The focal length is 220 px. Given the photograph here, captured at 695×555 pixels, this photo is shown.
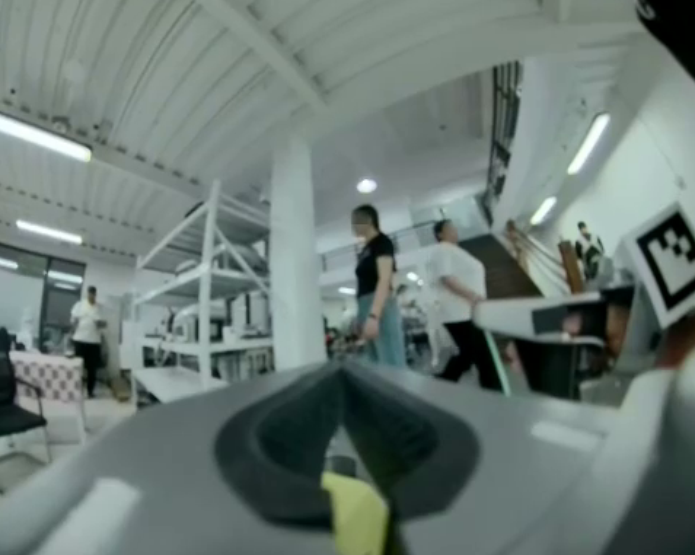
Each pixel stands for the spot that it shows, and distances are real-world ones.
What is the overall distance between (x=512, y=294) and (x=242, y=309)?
6778mm

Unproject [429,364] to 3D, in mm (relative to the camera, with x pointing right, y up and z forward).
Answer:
(1218, -1322, 3144)

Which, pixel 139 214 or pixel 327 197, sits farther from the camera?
pixel 327 197

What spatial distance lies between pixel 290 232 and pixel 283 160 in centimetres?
65.5

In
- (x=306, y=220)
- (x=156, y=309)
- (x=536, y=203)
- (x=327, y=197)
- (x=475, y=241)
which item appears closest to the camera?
(x=306, y=220)

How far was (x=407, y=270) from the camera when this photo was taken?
6.693 meters

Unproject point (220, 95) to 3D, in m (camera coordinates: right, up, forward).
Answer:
(-1.014, 1.445, 1.246)

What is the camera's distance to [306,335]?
4.167ft

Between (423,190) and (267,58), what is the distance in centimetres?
638.3

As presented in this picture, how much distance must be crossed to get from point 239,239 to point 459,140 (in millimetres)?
7402

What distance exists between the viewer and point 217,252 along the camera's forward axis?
129.4 centimetres

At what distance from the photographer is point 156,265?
201.2 cm

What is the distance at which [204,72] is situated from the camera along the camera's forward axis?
101.2 centimetres

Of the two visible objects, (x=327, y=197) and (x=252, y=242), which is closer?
(x=252, y=242)

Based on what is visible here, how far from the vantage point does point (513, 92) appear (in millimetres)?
1938

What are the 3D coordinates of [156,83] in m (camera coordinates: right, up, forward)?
(-1.459, 1.447, 0.939)

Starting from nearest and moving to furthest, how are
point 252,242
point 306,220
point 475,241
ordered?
point 306,220 → point 252,242 → point 475,241

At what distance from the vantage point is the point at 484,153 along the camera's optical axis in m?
5.761

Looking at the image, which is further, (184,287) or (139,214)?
(139,214)

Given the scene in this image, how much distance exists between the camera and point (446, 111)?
458.7 centimetres

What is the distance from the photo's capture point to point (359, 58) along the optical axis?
1.169 m

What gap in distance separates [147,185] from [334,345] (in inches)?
189.91

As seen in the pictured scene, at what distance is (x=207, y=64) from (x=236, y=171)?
103.0 cm
